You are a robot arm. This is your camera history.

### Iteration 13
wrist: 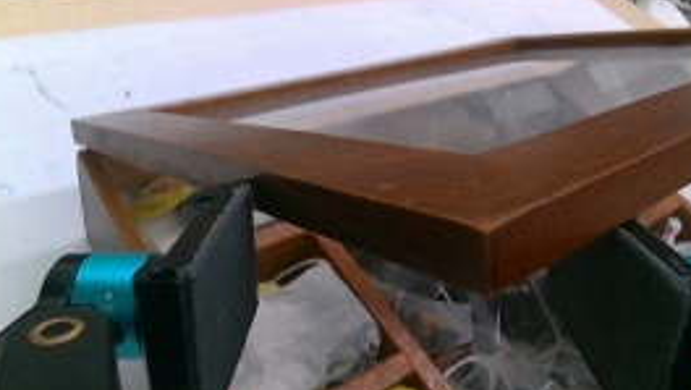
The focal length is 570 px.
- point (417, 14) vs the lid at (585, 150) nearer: The lid at (585, 150).
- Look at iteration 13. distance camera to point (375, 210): 84 mm.

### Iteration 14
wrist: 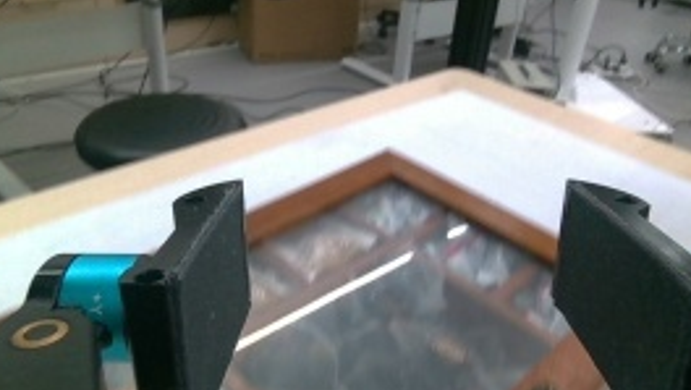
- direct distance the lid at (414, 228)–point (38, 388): 291 mm.
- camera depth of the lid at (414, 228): 339 mm.
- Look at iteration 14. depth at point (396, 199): 365 mm.
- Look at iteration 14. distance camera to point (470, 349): 260 mm.
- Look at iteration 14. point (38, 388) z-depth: 57 mm.
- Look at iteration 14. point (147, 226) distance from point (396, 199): 183 mm.
